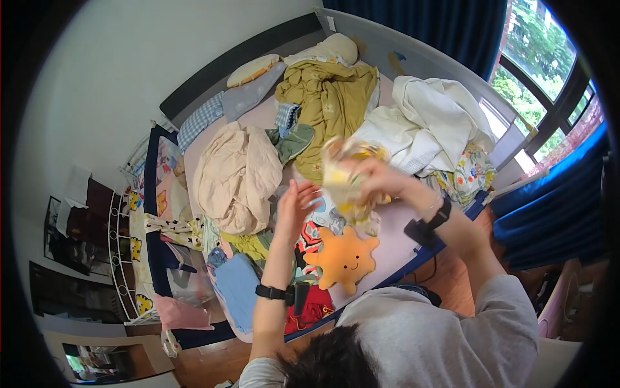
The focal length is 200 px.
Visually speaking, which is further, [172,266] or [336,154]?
[172,266]

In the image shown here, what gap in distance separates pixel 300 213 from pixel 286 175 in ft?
2.461

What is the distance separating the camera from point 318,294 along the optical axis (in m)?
0.842

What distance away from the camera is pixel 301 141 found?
1.031 metres

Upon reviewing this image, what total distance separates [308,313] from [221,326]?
1.691 ft

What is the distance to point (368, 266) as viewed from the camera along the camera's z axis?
0.828m

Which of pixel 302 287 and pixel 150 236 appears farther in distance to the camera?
pixel 150 236

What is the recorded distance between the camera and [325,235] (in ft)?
2.873

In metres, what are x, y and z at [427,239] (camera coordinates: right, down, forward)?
(0.223, 0.071, 0.343)

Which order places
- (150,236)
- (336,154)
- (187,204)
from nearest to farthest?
1. (336,154)
2. (150,236)
3. (187,204)

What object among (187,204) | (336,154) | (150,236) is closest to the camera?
(336,154)

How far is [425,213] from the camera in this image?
1.073 feet

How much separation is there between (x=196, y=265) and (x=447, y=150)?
1509 millimetres

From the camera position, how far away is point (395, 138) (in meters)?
0.852

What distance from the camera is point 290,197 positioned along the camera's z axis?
37.6 cm

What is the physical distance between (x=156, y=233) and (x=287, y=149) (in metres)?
0.891

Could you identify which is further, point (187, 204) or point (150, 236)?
point (187, 204)

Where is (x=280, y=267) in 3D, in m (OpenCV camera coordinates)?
(-0.067, 0.129, 0.377)

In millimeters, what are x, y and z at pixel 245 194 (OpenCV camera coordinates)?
(-315, -39, 884)

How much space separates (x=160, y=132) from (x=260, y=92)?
0.935 m

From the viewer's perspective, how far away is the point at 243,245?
104.1cm

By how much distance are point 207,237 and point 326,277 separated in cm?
75.2

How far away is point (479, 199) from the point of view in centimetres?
75.6
